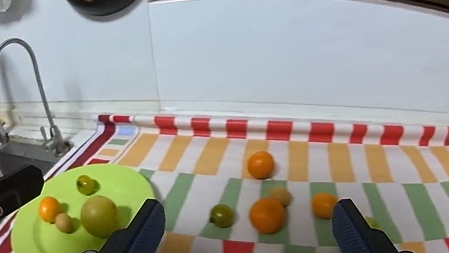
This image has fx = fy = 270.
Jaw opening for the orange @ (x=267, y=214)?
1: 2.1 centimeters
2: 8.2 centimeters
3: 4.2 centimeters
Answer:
3
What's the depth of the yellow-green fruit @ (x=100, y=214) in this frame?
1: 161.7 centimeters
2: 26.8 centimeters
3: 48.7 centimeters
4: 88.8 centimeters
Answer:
2
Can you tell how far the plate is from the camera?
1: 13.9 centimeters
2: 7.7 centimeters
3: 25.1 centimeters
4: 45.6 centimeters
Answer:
3
